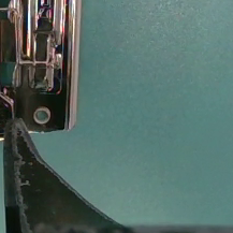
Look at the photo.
How far back from the lens is the surface at (179,77)?
A. 15.9 centimeters B. 27.7 centimeters C. 48.3 centimeters D. 9.1 centimeters
A

How far back from the lens is the surface at (176,138)?
A. 34.5 centimeters B. 70.5 centimeters C. 16.9 centimeters
C

How far back from the lens is the surface at (194,60)?
A. 15.7 centimeters B. 7.8 centimeters
A

How far back from the lens is the surface at (175,149)?
A. 31.8 centimeters B. 17.1 centimeters
B

